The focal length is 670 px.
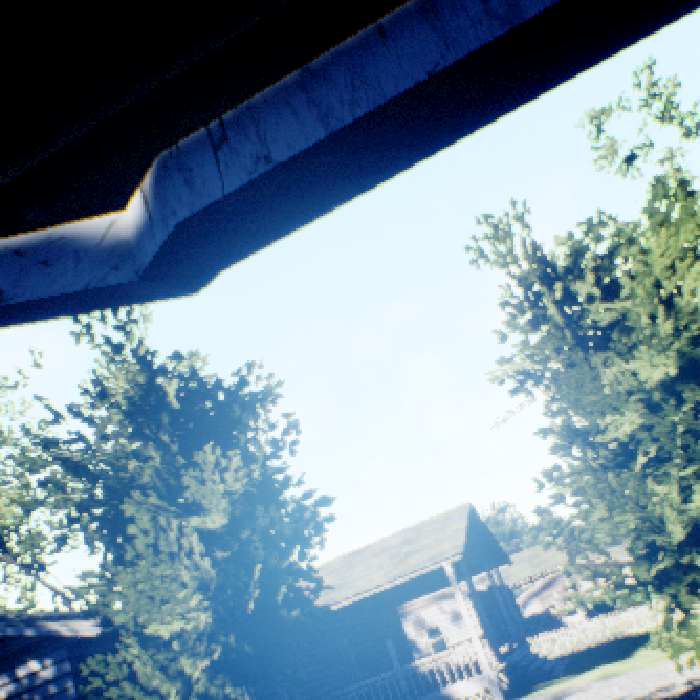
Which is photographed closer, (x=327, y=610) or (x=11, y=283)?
(x=11, y=283)

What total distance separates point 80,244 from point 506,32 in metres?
0.78

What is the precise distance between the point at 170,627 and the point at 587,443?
5.74 metres

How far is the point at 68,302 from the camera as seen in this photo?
50.6 inches

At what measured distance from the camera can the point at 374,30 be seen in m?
1.07

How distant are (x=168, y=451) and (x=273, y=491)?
1.58 meters

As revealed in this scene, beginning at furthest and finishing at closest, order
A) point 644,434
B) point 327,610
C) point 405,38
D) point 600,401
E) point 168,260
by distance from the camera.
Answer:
point 327,610, point 600,401, point 644,434, point 168,260, point 405,38

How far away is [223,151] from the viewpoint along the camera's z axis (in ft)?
3.63

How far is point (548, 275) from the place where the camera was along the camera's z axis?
8.94 meters

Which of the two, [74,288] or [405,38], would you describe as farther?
[74,288]

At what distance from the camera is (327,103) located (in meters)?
1.06

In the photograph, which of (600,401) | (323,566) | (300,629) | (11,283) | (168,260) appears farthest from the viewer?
(323,566)

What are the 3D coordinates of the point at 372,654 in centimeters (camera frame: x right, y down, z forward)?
(84, 1151, 2374)

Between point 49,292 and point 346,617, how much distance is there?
952 inches

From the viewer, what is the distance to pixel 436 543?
2063 centimetres

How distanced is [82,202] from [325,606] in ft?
63.8

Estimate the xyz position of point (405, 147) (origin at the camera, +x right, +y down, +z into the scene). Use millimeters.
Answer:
(91, -309, 1124)

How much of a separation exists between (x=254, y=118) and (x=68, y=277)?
441 millimetres

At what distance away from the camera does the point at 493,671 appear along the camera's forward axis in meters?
17.7

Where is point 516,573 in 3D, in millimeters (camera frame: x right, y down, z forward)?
(11949, 16022, 45501)

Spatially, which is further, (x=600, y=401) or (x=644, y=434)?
(x=600, y=401)

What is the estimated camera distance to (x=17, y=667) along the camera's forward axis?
11.5 meters

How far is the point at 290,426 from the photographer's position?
9.78m
